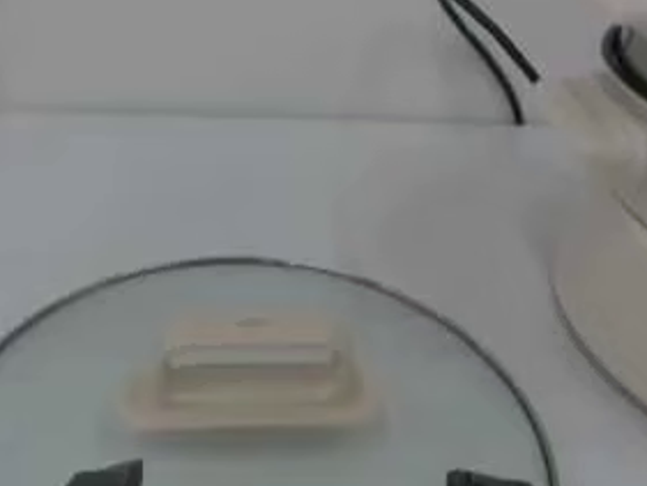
The distance from the camera to the spot at [134, 77] comes out to 61 cm.
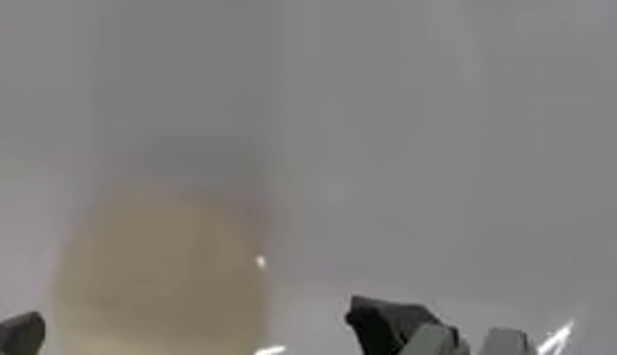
The distance from the camera to the spot at [233, 134] comes out to 29 cm.
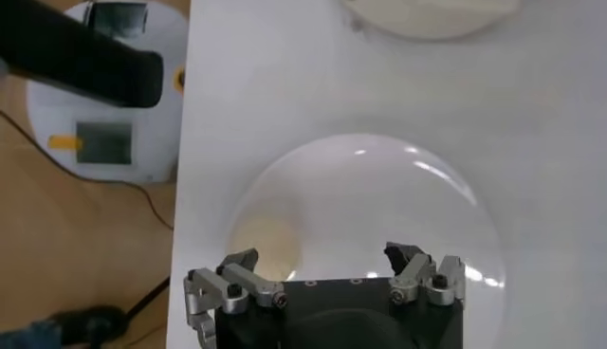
The distance from the camera to the plate located at [378, 190] comes out to 37 cm.
